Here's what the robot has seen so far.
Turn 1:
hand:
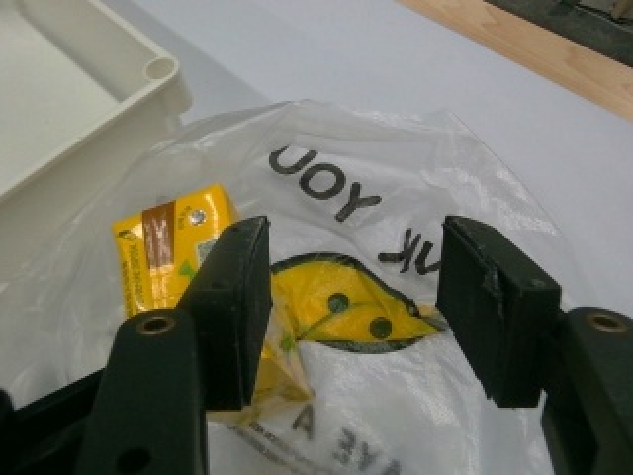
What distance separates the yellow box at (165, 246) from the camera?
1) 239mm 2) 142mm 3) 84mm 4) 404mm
2
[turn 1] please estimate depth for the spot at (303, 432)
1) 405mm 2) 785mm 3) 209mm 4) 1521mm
3
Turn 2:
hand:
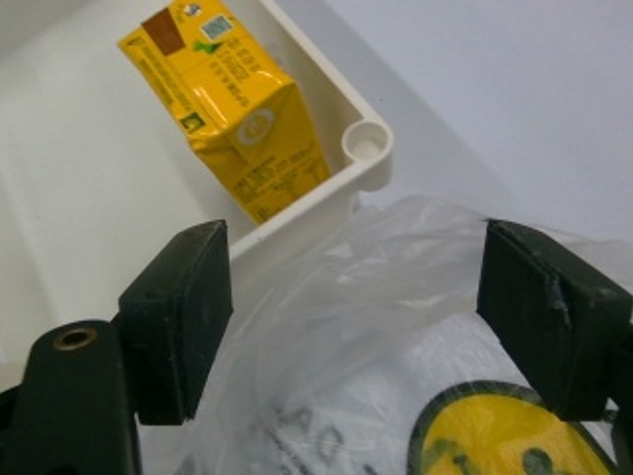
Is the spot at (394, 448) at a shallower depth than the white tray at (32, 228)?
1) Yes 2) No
1
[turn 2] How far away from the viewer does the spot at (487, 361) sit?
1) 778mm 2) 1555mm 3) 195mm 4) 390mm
3
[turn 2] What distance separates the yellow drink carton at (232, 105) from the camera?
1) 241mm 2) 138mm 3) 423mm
2
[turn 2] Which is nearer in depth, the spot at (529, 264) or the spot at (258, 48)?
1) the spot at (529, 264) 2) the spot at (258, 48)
1
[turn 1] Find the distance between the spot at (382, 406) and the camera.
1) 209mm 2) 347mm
1
